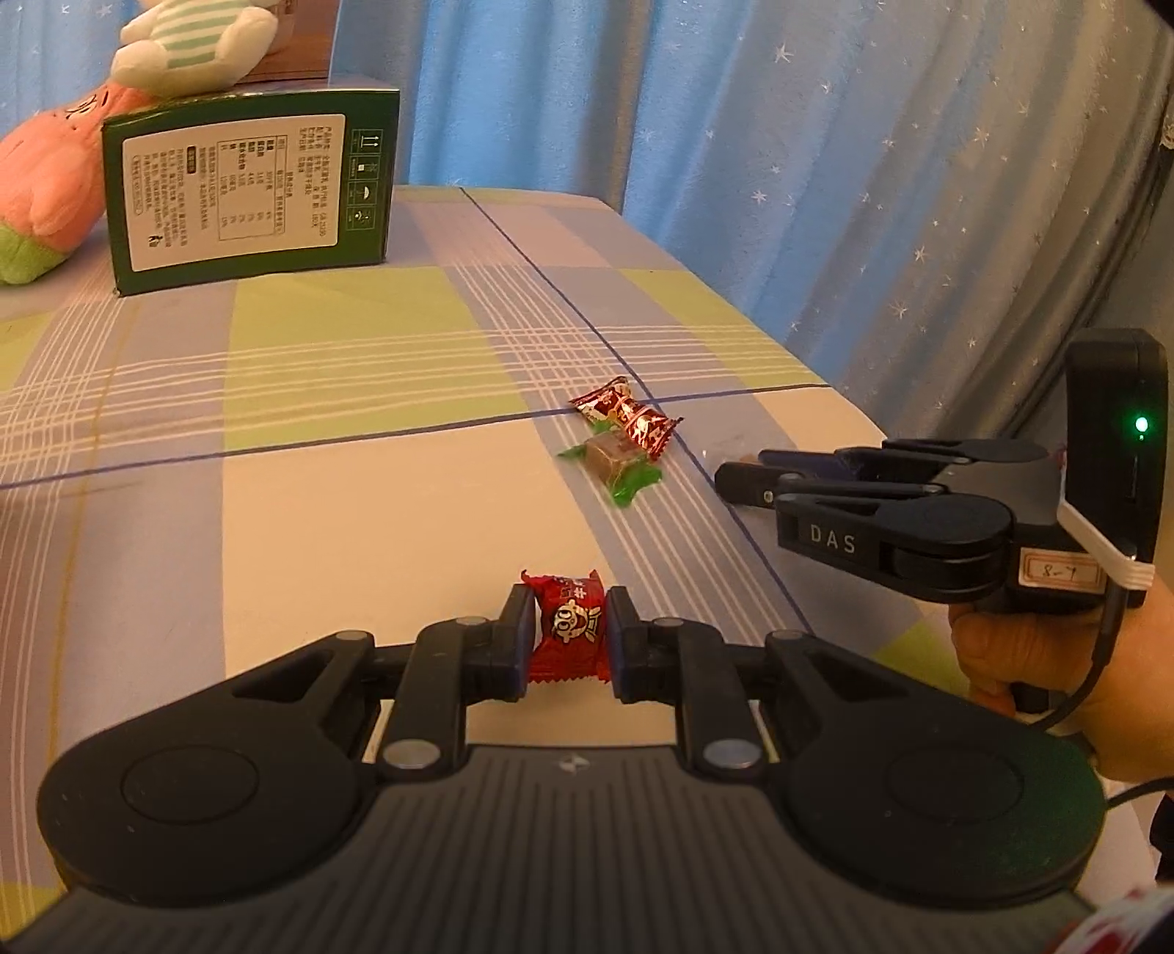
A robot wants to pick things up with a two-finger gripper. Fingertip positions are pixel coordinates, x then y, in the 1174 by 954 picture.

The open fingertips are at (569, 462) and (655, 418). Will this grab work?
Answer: Yes

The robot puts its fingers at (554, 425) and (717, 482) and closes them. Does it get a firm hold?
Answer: No

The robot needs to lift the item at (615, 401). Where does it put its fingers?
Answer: [[568, 475], [693, 435]]

